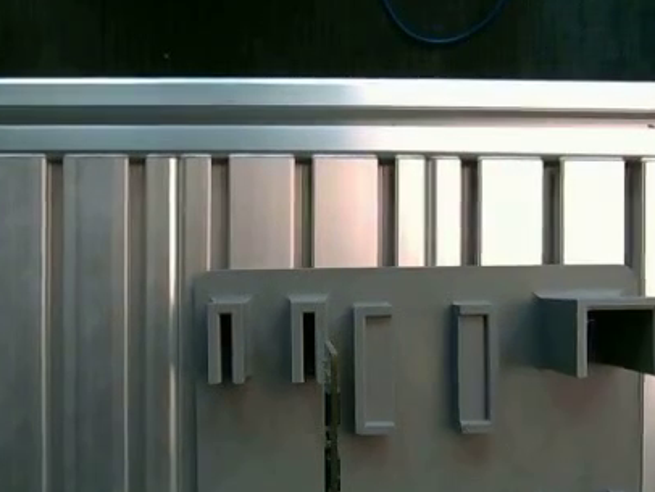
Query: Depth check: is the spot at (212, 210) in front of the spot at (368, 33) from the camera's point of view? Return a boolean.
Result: True
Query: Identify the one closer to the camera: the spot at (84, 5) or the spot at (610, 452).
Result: The spot at (610, 452).
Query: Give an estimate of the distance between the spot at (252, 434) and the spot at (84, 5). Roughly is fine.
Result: 101 cm.
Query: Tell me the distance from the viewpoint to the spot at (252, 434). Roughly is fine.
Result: 29 cm.
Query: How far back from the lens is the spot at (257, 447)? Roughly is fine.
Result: 29 cm.
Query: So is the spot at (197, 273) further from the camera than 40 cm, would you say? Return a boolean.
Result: False
